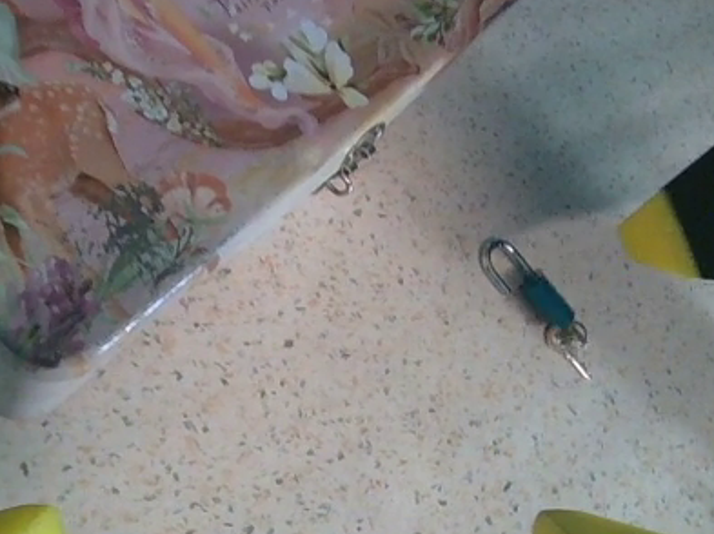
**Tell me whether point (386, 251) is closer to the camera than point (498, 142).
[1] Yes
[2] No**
[1] Yes

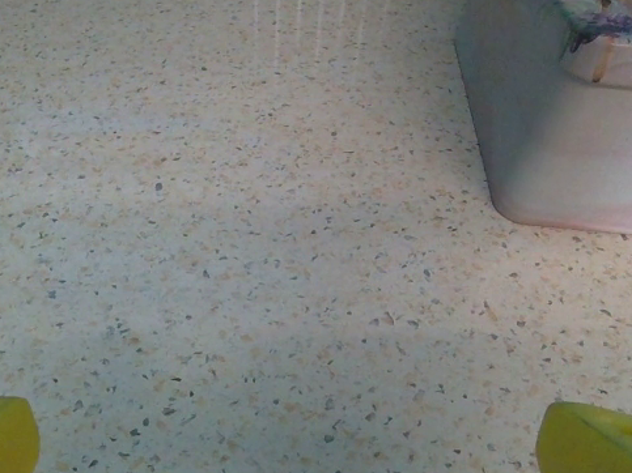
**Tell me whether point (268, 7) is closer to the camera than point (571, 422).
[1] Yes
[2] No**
[2] No

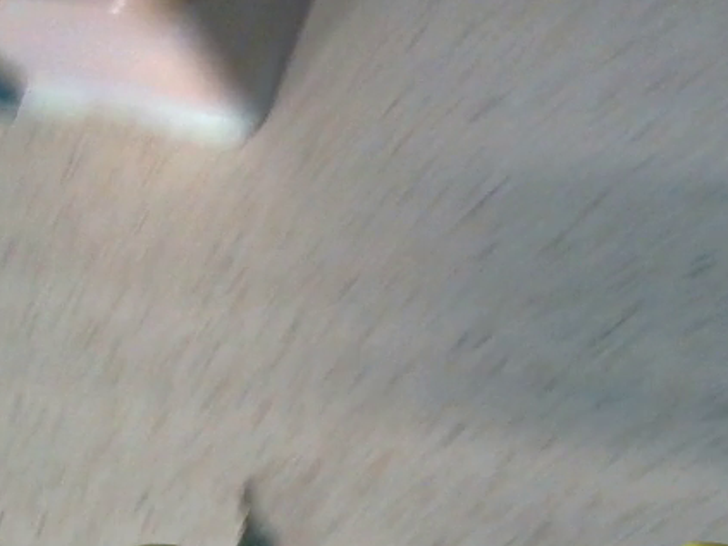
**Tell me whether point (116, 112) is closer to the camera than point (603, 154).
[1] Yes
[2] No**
[2] No

